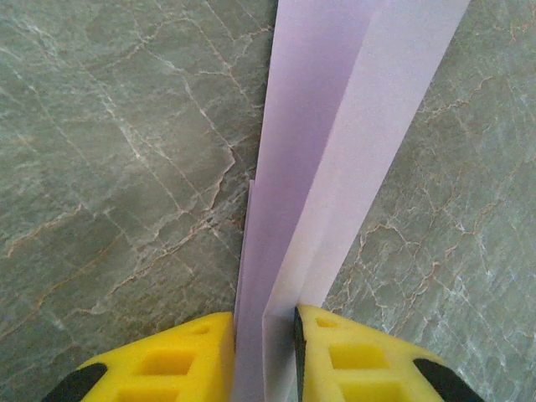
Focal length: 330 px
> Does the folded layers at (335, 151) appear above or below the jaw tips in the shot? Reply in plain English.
In the shot, the folded layers at (335, 151) is above the jaw tips.
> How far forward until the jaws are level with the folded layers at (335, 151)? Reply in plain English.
Along the gripper's pointing direction, the folded layers at (335, 151) lie ahead of the fingertips by 3.8 centimetres.
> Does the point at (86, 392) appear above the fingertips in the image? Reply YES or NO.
NO.
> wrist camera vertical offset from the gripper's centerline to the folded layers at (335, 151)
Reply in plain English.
In the end effector frame, the vertical misalignment between the approach axis and the folded layers at (335, 151) is 3.9 centimetres up.
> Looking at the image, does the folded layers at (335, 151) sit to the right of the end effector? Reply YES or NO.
YES
